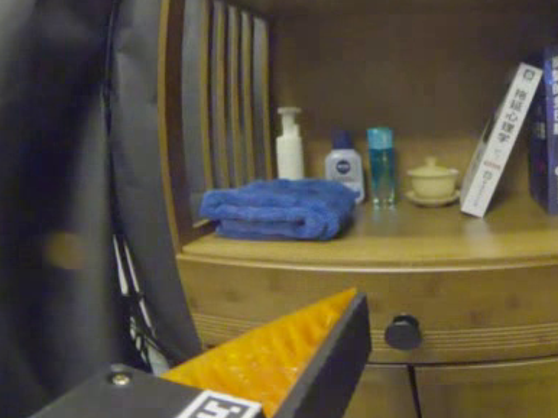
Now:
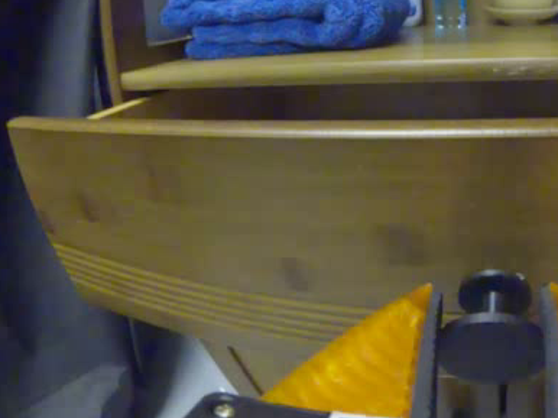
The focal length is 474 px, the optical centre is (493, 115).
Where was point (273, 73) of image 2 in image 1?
[282, 260]
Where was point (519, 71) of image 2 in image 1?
[410, 266]
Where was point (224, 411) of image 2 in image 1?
on the gripper
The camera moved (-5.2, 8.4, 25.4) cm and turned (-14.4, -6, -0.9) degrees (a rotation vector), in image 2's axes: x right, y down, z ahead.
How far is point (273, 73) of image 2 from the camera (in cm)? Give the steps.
In image 1: (282, 260)
Lens distortion: too large to triangulate
Depth ≈ 26.0 cm
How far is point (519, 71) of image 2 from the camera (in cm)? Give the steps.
In image 1: (410, 266)
Lens distortion: too large to triangulate
Depth ≈ 25.4 cm
